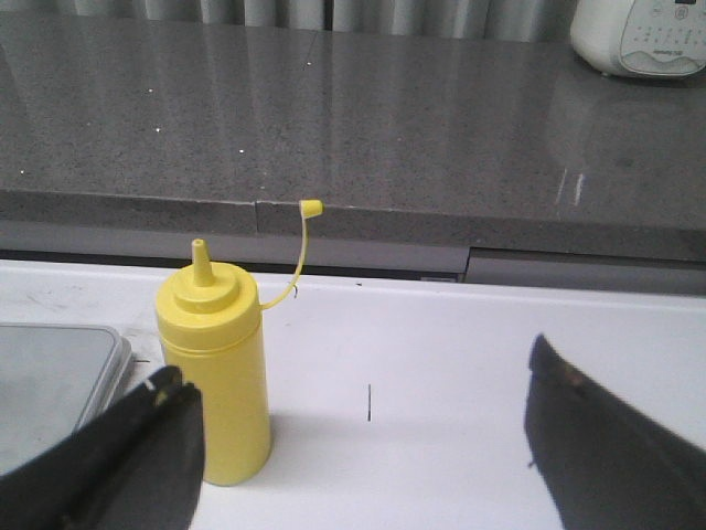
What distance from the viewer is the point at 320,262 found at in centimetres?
58.6

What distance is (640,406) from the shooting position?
456 millimetres

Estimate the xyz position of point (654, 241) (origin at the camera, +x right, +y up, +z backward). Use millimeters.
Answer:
(291, 12, -532)

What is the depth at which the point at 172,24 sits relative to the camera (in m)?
1.062

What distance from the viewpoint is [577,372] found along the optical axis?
104 mm

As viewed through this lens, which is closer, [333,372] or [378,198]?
[333,372]

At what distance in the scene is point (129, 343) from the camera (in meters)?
0.472

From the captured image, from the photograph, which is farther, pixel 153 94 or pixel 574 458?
pixel 153 94

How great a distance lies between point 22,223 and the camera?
58.1 centimetres

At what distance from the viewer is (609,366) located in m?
0.493

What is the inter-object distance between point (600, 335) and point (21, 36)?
1071mm

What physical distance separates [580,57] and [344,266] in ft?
2.074

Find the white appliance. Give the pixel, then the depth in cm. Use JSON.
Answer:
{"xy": [645, 33], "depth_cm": 79.9}

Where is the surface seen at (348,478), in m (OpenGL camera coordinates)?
(-0.007, -0.165, -0.399)

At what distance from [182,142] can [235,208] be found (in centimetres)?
15.6

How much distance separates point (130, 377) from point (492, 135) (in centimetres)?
48.9

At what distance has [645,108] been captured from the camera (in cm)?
76.1

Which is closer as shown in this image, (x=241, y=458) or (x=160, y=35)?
(x=241, y=458)
